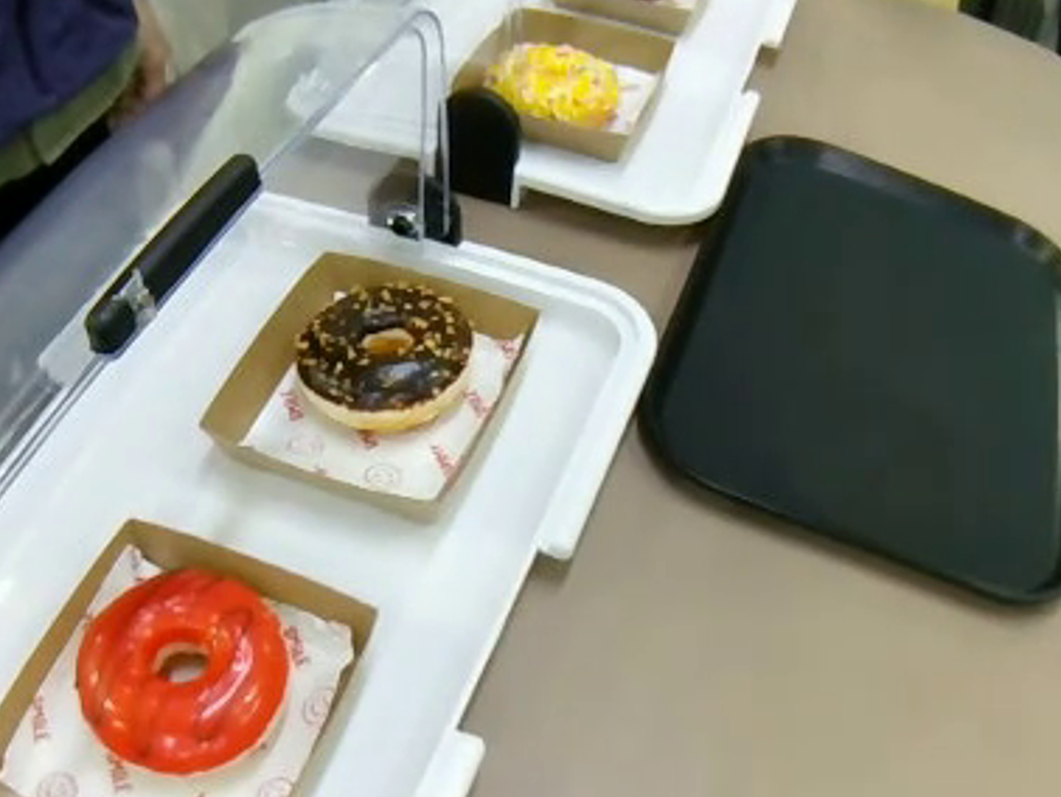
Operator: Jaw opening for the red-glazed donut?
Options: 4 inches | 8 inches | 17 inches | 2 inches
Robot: 4 inches
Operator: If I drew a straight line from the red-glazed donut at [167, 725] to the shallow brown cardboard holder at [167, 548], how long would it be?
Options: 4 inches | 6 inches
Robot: 4 inches
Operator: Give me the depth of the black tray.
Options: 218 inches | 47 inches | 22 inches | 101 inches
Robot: 22 inches
